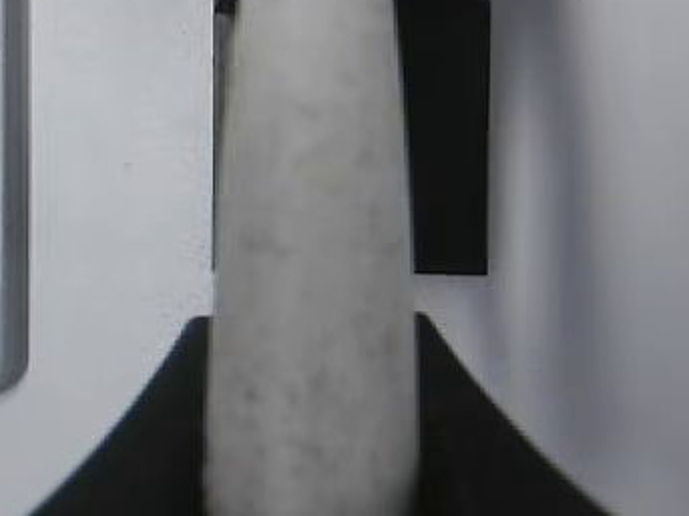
Q1. does the camera sit more than 66cm from the spot at pixel 641,510
A1. nope

Q2. Judging from the image, how far is the spot at pixel 61,352 from the spot at pixel 364,215?
A2. 22cm

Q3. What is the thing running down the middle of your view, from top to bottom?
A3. It's a long, grey, slightly mottled object that I can't identify for certain.

Q4. What's the range from the camera to the spot at pixel 521,115?
A4. 27cm

Q5. what depth is the point at pixel 308,189 at
A5. 8cm

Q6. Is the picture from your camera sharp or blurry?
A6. Rather blurry

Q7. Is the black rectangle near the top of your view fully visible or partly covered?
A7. Partly covered

